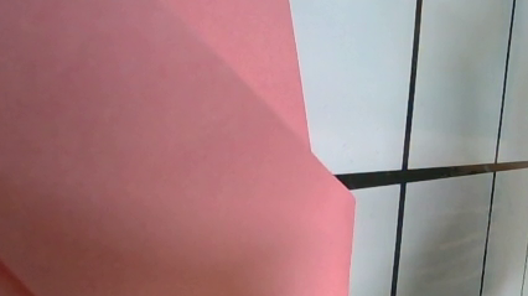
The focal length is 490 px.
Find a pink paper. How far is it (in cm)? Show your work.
Location: (113, 162)
Edge pixels: (5, 264), (213, 56)
Apparent size = sqrt((213 - 5)^2 + (264 - 56)^2) = 294 px
True size ≈ 4.1 cm
Depth = focal length * true size / apparent size = 490 * 4.1 / 294 = 6.8 cm
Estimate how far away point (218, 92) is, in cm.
7.7
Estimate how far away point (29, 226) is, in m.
0.058
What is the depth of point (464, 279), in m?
0.204
